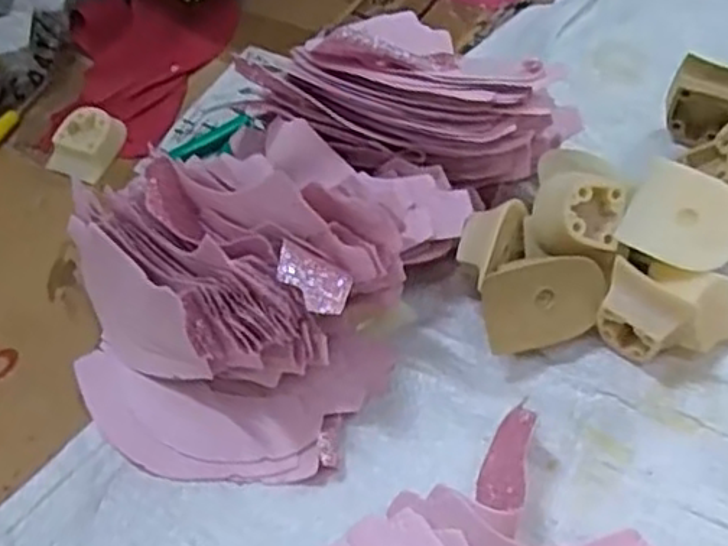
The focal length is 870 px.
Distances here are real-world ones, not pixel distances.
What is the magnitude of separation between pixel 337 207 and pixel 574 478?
155 millimetres

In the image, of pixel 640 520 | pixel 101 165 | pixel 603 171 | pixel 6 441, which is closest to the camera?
pixel 640 520

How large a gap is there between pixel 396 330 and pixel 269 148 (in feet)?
0.371

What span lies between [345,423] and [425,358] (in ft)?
0.163

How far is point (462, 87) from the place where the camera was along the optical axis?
39.9 cm

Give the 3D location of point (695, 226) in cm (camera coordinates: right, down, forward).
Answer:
(14.6, -2.1, 38.2)

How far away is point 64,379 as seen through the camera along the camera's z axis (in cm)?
41.6

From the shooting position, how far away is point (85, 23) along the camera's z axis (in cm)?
56.7

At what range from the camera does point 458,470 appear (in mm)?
382

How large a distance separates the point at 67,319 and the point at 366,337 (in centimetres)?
15.3

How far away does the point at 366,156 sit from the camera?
0.432 m

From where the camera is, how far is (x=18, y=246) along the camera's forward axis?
0.475 m

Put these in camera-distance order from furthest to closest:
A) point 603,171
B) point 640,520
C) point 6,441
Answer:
point 603,171 → point 6,441 → point 640,520

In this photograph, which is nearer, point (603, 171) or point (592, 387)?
point (592, 387)

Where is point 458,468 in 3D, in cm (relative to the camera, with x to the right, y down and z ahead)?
(4.2, 8.6, 38.2)

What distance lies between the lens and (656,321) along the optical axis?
0.380 m

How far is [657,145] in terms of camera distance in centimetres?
48.6

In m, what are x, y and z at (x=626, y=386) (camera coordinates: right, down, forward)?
(0.120, 0.052, 0.398)

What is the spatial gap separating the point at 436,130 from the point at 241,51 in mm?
204

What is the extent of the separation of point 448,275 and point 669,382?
117 mm

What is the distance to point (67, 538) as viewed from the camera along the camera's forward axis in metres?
0.370

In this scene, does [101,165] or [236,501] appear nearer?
[236,501]

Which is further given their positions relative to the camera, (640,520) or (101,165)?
(101,165)
